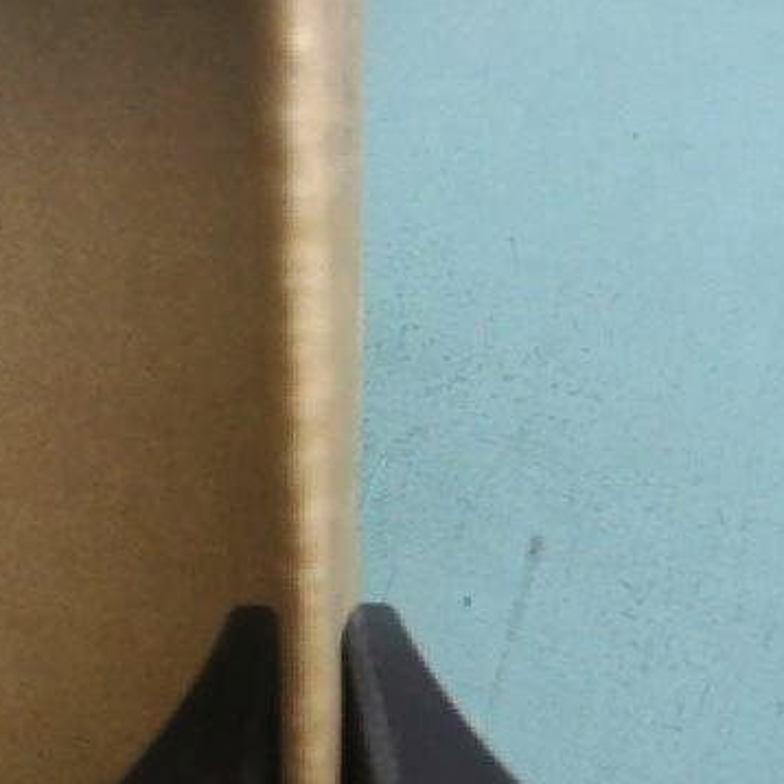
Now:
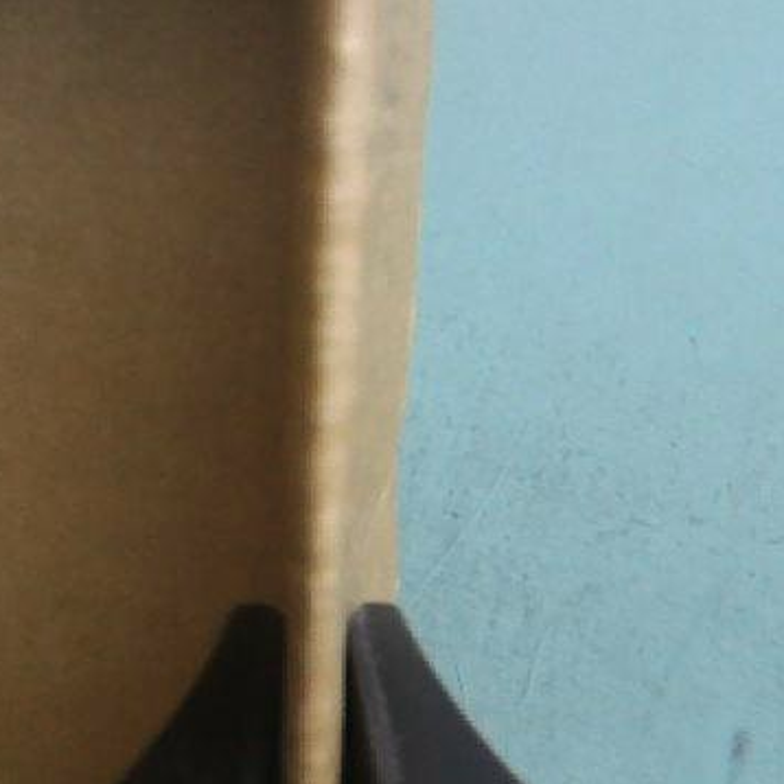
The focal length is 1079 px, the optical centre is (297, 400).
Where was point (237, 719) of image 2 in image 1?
on the gripper
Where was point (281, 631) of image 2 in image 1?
on the gripper
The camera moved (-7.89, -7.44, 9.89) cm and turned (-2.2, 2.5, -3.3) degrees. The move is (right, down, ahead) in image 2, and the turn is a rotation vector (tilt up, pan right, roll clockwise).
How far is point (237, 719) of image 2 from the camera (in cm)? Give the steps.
In image 1: it moves with the camera, so can't triangulate
Depth ≈ 9.2 cm
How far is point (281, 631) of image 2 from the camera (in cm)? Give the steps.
In image 1: it moves with the camera, so can't triangulate
Depth ≈ 11.0 cm
